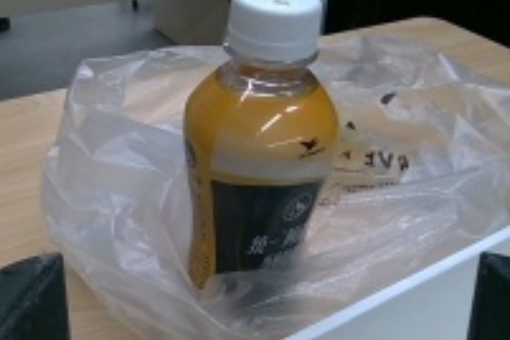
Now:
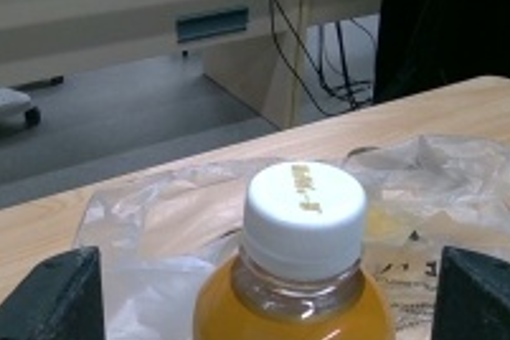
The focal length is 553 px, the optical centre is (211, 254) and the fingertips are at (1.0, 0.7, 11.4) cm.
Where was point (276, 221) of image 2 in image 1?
[256, 10]
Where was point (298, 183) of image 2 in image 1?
out of view
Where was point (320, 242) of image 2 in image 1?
[289, 27]
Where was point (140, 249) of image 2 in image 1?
[122, 113]
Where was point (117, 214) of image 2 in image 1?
[103, 81]
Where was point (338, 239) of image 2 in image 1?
[301, 27]
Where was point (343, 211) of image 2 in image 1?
[306, 5]
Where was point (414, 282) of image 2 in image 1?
[355, 170]
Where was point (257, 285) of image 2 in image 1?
[237, 77]
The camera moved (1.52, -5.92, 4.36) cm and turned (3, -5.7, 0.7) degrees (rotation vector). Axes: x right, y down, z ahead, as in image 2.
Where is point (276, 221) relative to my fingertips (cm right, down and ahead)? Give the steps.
Match in image 1: (256, 10)
Lens distortion: small
Corrected for the turn = (256, 10) rotated by (-3, 5.7, -0.7) degrees = (308, 40)
Parallax in y = 40 - 221 = -181 px
Pixels from centre = 40 - 254 = -214 px
Depth = (focal length * move down - pixels from centre * move ahead) / parallax = (553 * (-5.92) - (-214) * 4.36) / (-181) = (-3273.76 - (-933.04)) / (-181) = -2340.72 / (-181) = 12.9 cm
Right of the camera = (x - centre x) * depth / focal length = (276 - 211) * 12.9 / 553 = 1.5 cm
Down from the camera = (y - centre y) * depth / focal length = (221 - 254) * 12.9 / 553 = -0.8 cm
From the fingertips = (right, down, depth) - fingertips = (1.5, -0.8, 12.9) - (1.0, 0.7, 11.4) = (0.5, -1.5, 1.5) cm
Would closing now pinch that exact spot? no
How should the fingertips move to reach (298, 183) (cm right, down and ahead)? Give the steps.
Match in image 1: out of view, so can't triangulate
Estimated depth ≈ 13.8 cm
Right of the camera = (x - centre x) * depth / focal length = (298 - 211) * 13.8 / 553 = 2.2 cm
Down from the camera = (y - centre y) * depth / focal length = (183 - 254) * 13.8 / 553 = -1.8 cm
From the fingertips = (right, down, depth) - fingertips = (2.2, -1.8, 13.8) - (1.0, 0.7, 11.4) = (1.2, -2.5, 2.4) cm
Would closing now pinch that exact spot? no
